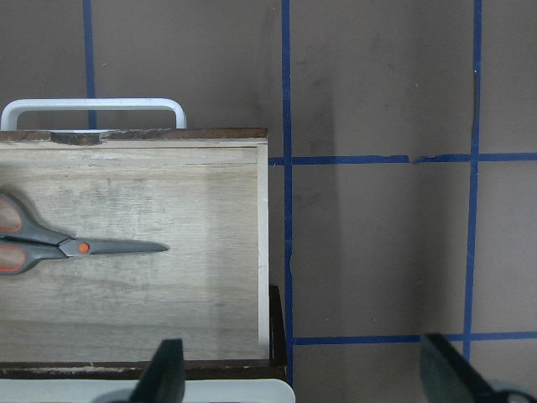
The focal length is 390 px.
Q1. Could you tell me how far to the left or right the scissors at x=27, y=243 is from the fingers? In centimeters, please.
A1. 25.0 left

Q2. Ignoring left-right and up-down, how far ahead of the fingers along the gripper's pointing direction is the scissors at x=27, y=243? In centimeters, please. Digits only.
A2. 21.9

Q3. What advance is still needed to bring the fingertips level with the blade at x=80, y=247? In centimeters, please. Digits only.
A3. 22.1

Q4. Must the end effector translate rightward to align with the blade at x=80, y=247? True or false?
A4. False.

